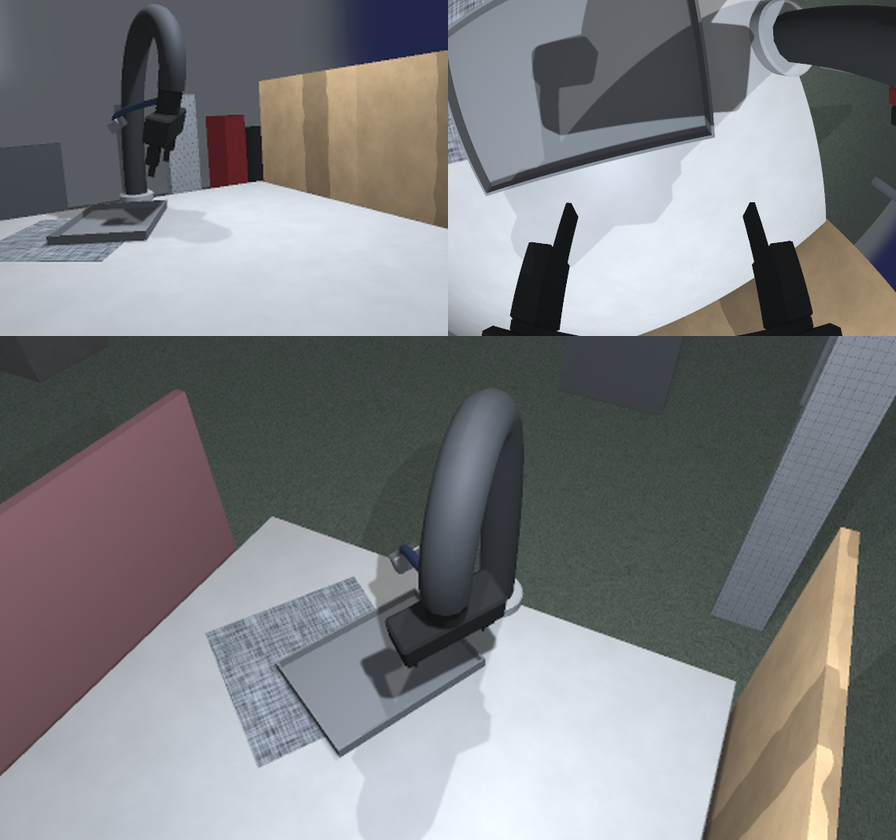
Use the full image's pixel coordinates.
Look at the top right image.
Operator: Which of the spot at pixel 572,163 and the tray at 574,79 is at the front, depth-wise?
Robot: the tray at 574,79
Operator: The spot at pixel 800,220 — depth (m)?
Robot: 0.342 m
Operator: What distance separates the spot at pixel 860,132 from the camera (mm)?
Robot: 1542 mm
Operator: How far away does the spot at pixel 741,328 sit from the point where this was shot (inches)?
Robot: 13.2 in
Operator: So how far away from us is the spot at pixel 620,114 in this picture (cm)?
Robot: 18.7 cm
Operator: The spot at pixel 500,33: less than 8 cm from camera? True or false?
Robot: false
